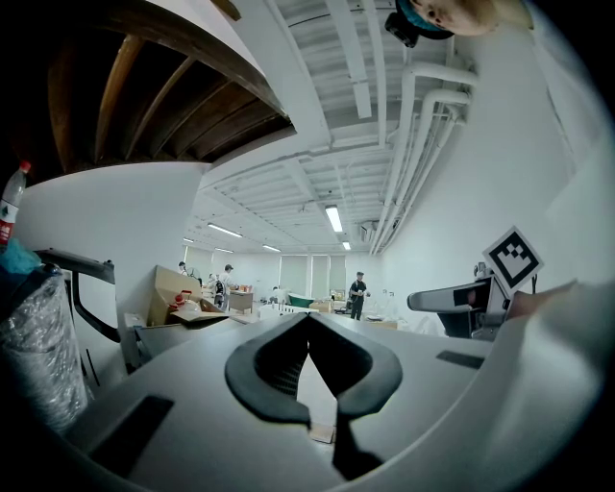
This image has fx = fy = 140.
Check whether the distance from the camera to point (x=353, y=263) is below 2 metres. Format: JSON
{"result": false}
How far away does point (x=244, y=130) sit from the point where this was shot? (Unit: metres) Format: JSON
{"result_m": 1.04}
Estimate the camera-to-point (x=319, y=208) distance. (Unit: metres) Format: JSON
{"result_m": 2.48}
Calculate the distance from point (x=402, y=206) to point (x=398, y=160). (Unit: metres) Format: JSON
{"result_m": 1.20}
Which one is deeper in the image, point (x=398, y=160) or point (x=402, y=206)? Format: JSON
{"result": "point (x=402, y=206)"}
